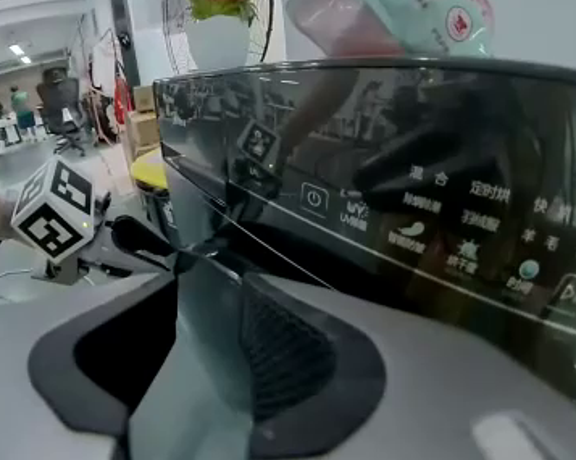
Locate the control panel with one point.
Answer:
[470, 218]

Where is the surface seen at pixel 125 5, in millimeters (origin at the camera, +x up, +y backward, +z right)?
(1528, -935, -1047)

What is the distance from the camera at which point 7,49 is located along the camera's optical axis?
1.626 meters

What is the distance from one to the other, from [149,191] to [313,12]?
73.1 cm

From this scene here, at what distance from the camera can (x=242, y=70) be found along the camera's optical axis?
0.137m

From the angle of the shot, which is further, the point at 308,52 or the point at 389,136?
the point at 308,52

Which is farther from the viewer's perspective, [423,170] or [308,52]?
[308,52]

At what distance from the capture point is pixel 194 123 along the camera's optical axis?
0.687ft

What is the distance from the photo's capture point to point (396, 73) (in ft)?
0.293

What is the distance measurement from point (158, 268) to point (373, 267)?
24.7cm

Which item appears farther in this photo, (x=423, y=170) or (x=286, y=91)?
(x=286, y=91)

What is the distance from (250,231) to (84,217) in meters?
0.162

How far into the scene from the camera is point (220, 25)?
215mm

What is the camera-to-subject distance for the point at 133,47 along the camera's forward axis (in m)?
1.148

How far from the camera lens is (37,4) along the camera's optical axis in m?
1.308

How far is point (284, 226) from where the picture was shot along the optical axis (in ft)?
0.580

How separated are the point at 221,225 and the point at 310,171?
138 millimetres

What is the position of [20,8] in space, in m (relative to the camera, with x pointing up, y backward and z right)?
(3.226, -1.134, -3.992)
